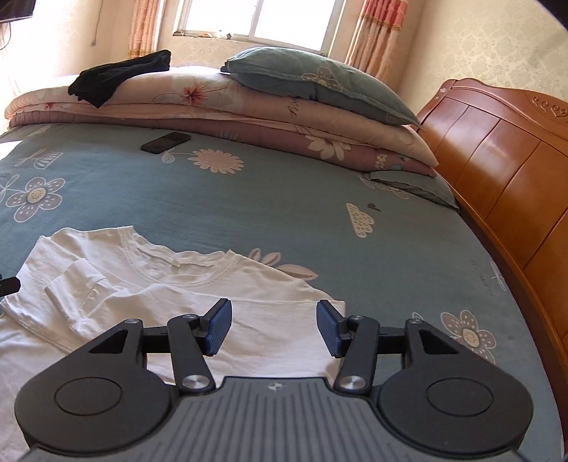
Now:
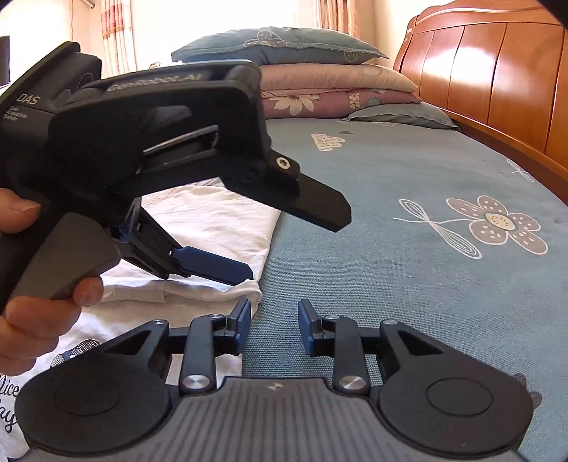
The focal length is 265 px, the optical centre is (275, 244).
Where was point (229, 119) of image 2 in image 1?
moved
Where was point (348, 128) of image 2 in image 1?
[374, 199]
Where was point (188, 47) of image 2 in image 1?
[248, 61]
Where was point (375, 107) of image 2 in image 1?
[395, 172]
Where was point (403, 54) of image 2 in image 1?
[430, 110]
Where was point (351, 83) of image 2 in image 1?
[383, 144]
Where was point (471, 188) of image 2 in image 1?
[458, 300]
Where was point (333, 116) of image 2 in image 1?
[357, 169]
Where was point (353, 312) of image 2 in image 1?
hidden
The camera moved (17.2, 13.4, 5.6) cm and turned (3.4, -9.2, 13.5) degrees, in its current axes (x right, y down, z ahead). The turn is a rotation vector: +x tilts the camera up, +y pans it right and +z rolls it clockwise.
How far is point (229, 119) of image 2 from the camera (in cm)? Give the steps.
In image 1: it moved, so can't triangulate
Estimated depth ≈ 6.7 cm
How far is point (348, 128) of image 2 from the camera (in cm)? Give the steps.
In image 1: (374, 199)
Lens distortion: too large to triangulate
Estimated depth ≈ 63.0 cm
